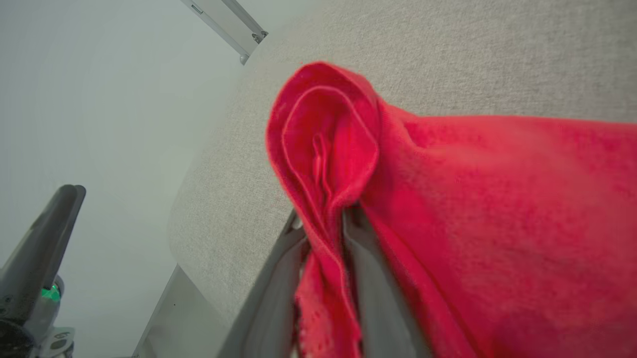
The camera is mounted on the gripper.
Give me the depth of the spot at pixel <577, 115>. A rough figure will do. About 0.12 m.
